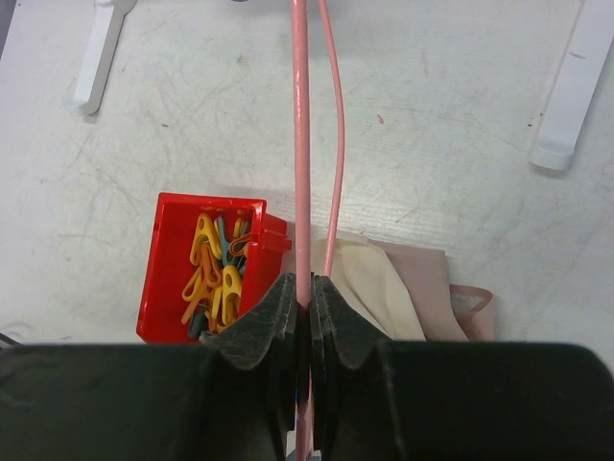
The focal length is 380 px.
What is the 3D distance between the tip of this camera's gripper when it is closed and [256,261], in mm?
188

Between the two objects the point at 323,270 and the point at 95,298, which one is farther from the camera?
the point at 95,298

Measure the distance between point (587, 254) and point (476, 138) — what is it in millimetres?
136

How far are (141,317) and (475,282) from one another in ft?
1.04

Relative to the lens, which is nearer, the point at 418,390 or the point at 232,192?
the point at 418,390

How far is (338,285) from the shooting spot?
0.38m

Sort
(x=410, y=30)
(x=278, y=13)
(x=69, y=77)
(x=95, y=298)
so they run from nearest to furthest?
(x=410, y=30), (x=278, y=13), (x=95, y=298), (x=69, y=77)

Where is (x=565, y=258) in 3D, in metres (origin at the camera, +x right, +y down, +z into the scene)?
(0.219, 0.025, 0.315)

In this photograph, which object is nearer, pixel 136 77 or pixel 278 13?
pixel 278 13

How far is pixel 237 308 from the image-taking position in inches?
15.04

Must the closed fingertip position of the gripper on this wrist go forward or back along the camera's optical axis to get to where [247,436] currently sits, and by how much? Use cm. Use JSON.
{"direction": "back", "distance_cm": 10.1}

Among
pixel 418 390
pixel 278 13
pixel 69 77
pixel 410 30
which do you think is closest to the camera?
pixel 418 390

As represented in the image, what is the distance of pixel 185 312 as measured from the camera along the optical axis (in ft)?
1.29

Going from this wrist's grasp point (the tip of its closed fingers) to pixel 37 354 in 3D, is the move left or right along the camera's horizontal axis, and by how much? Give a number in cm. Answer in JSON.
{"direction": "left", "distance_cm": 2.1}

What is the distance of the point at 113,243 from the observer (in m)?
0.49

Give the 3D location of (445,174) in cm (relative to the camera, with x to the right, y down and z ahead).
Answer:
(13.3, -5.2, 35.7)

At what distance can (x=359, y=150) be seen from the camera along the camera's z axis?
1.281 ft

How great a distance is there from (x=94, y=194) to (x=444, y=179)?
45.3 centimetres

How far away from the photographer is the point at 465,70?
0.36 metres

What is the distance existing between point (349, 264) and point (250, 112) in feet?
0.70

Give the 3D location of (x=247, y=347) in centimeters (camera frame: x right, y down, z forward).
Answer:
(-1.2, 2.4, 7.7)

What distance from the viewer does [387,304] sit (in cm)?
31.1

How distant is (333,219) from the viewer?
38.9 centimetres

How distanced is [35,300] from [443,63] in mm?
610

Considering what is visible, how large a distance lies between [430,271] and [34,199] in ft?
1.89

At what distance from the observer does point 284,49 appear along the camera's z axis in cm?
43.7

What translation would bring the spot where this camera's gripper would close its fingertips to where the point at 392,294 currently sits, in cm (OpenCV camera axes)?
(7.5, 3.4, 15.9)
